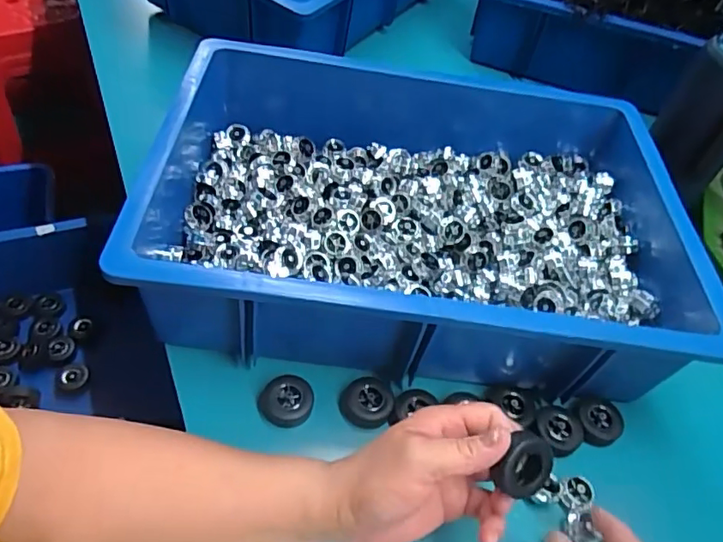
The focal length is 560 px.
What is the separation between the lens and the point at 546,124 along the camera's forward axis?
0.627 m

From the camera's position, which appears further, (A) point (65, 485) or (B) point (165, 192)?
(B) point (165, 192)

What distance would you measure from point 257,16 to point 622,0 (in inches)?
18.59

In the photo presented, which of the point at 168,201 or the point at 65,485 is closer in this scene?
the point at 65,485

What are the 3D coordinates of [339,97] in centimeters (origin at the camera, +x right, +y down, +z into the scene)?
(-2.5, -19.5, 62.9)

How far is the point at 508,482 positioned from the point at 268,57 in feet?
1.533

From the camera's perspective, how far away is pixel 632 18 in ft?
2.432

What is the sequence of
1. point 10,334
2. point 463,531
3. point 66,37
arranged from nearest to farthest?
1. point 463,531
2. point 10,334
3. point 66,37

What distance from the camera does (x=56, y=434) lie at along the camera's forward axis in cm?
33.8

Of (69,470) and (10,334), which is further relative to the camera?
(10,334)

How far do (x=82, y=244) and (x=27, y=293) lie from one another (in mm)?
112

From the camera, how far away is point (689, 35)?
29.55 inches

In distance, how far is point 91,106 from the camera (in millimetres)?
1433

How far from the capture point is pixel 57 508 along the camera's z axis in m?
0.320

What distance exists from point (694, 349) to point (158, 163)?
0.409m

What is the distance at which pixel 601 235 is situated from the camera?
1.772 feet

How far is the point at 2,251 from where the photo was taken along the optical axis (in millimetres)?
725

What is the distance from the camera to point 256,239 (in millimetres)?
510

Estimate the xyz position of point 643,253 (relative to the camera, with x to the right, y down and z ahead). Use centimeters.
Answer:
(25.6, -1.6, 51.9)

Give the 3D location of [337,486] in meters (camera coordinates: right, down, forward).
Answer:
(-0.014, 0.126, 0.326)

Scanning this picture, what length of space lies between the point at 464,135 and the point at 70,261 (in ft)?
1.790

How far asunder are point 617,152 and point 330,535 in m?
0.521

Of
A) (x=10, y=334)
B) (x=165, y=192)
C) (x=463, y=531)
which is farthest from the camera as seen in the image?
(x=10, y=334)
